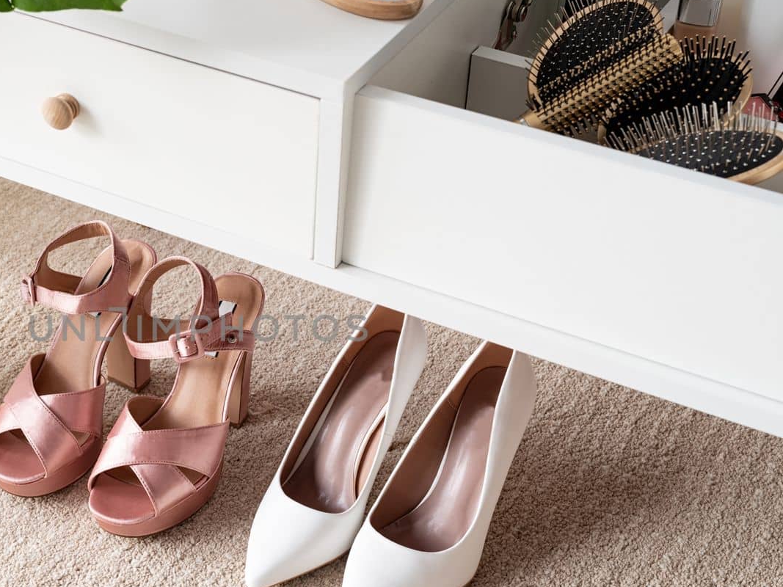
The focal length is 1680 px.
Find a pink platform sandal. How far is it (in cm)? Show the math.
Location: (193, 412)
Edge pixels: (131, 536), (228, 273)
Apparent size = √((228 − 131)² + (536 − 273)²) = 280 px
True size ≈ 19.4 cm
Depth = focal length × true size / apparent size = 1680 × 19.4 / 280 = 116.4 cm
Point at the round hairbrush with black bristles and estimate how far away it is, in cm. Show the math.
Location: (595, 62)
Edge pixels: (520, 122), (659, 10)
Apparent size = √((659 − 520)² + (122 − 10)²) = 179 px
True size ≈ 10.4 cm
Depth = focal length × true size / apparent size = 1680 × 10.4 / 179 = 97.6 cm
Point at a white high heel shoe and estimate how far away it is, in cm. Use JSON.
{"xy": [337, 451], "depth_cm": 116.7}
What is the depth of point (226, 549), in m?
1.152
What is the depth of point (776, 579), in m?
1.122
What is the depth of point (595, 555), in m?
1.140
